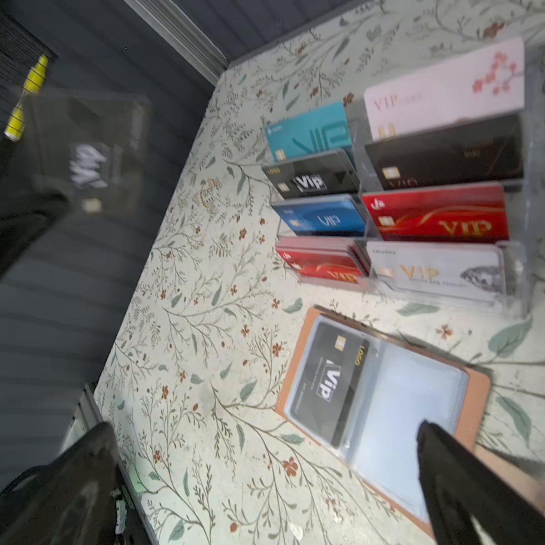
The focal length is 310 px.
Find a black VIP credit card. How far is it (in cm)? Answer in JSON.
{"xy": [339, 349], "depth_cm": 27.3}
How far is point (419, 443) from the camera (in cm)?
9.4
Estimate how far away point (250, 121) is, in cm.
53.1
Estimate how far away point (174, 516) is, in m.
0.37
